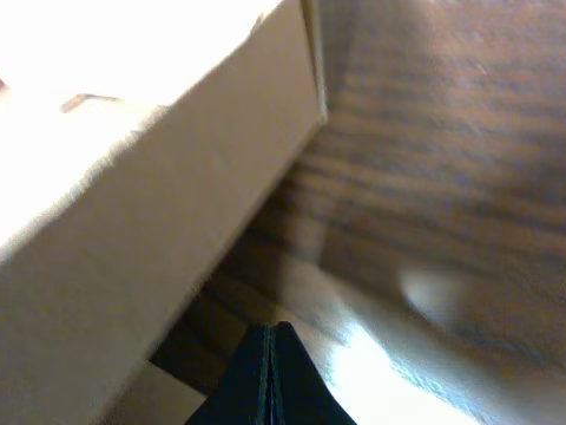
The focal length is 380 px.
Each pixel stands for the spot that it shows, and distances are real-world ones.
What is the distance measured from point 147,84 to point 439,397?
0.450 ft

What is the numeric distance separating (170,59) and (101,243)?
88 millimetres

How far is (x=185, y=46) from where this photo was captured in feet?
0.387

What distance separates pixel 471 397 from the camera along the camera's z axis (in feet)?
0.330

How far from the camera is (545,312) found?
0.094 meters

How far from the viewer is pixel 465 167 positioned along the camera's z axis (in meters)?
0.103

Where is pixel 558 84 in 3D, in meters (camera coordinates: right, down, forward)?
(0.067, -0.031, 0.094)

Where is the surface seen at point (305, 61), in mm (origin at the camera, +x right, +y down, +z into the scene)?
(6, -38, 97)

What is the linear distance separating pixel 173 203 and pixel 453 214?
0.246 feet

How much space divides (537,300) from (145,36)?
0.137 metres

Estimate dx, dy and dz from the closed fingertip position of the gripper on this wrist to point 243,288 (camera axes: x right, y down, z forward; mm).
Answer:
(-11, -8, 41)

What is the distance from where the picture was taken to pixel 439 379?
0.105 metres

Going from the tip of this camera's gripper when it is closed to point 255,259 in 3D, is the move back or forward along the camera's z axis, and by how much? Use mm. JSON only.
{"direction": "forward", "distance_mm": 39}

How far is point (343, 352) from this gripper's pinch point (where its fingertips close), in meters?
0.032

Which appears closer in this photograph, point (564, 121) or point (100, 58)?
point (564, 121)

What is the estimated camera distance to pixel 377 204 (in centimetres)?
11.4

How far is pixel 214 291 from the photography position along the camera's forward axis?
0.141m

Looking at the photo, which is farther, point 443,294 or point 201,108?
point 443,294

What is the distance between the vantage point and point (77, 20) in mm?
136

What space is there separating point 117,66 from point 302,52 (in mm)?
82

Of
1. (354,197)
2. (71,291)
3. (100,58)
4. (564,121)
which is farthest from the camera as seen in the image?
(100,58)

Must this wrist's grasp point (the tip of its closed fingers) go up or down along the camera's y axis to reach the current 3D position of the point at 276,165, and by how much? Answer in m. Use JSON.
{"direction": "up", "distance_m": 0.046}

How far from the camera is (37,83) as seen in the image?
0.576 feet

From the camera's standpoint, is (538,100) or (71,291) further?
(538,100)

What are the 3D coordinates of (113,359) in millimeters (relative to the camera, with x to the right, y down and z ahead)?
(-29, 25, 65)

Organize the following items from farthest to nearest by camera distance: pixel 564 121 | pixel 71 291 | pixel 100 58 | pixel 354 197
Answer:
pixel 100 58 → pixel 354 197 → pixel 564 121 → pixel 71 291
